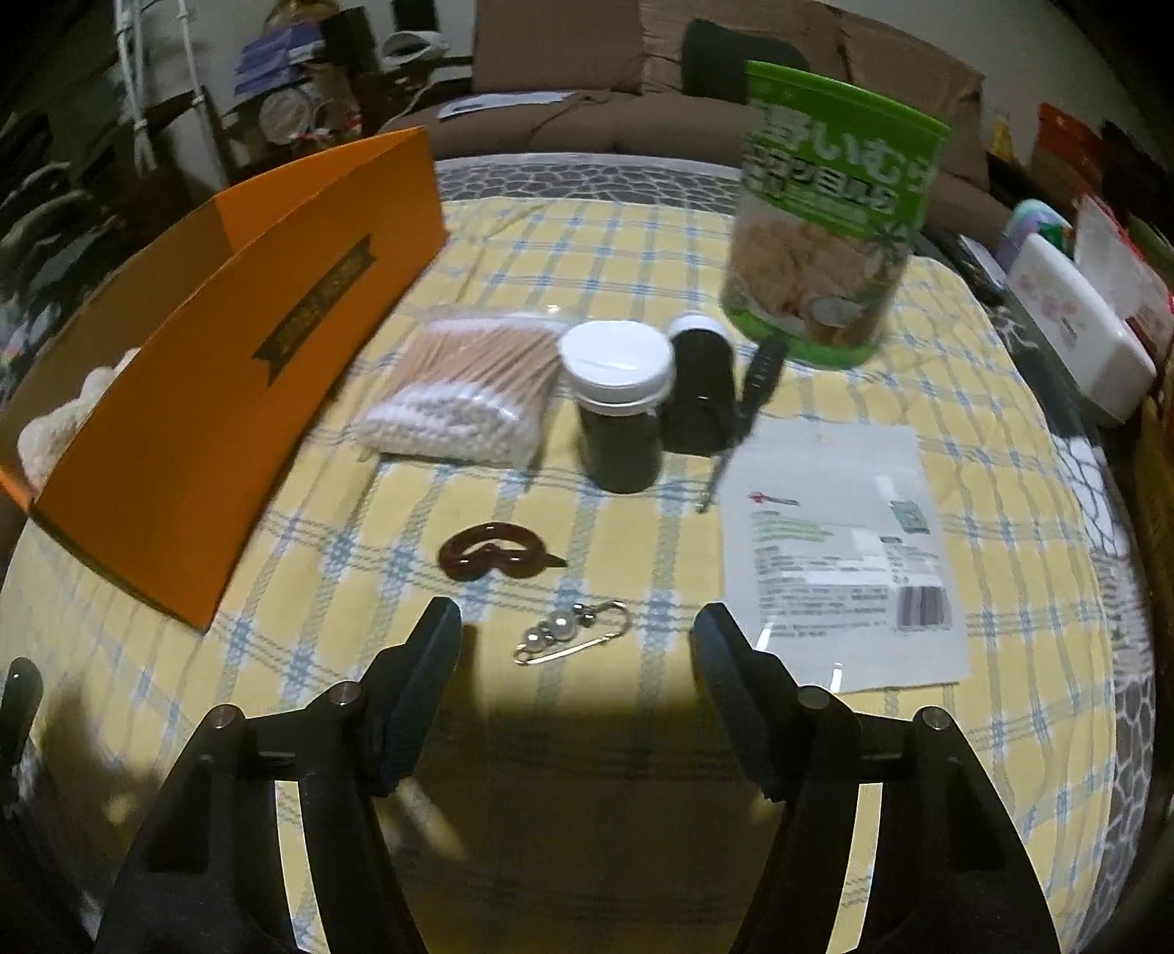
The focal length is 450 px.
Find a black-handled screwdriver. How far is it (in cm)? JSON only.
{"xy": [749, 397], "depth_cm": 18.0}
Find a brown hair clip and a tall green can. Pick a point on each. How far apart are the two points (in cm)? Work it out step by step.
Brown hair clip: pixel (494, 552), depth ≈ 14.8 cm
Tall green can: pixel (828, 219), depth ≈ 14.3 cm
Difference in the image plane ≈ 18.8 cm
Depth difference = 14.8 - 14.3 = 0.5 cm
Distance = √(difference in the image plane² + depth difference²) = √(18.8² + 0.5²) = 18.8 cm
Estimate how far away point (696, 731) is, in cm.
11.4
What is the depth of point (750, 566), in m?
0.137
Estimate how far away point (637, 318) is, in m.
0.225
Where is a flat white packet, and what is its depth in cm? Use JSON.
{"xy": [843, 550], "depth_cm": 13.4}
